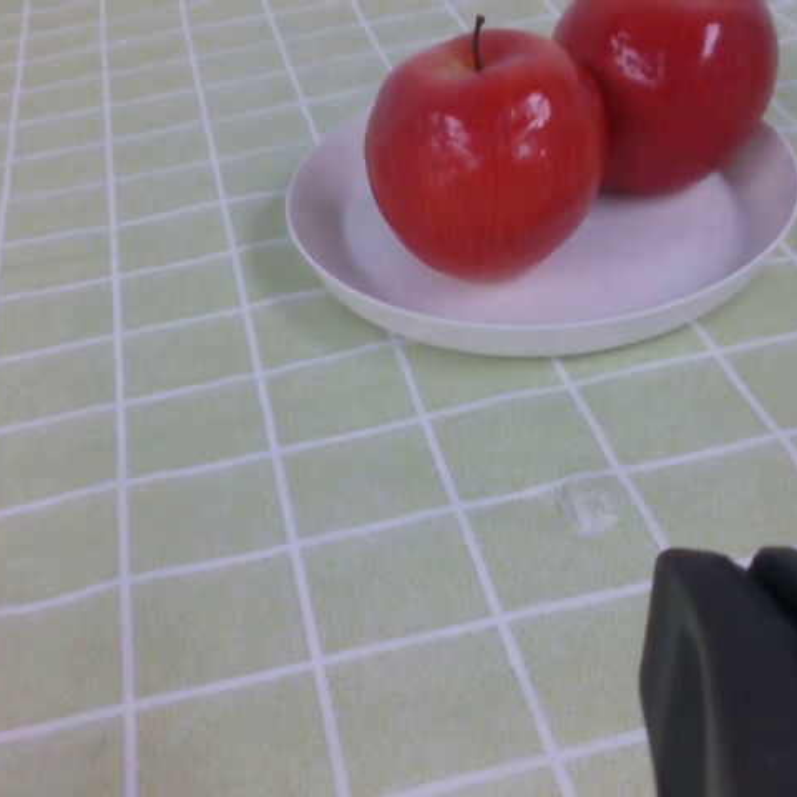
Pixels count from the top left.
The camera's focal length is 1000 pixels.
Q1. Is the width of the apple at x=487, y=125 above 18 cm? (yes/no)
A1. No

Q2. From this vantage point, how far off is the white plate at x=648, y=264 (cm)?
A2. 35 cm

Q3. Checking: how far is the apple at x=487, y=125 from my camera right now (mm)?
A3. 303 mm

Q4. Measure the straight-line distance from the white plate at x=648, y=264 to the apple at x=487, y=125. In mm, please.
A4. 89 mm

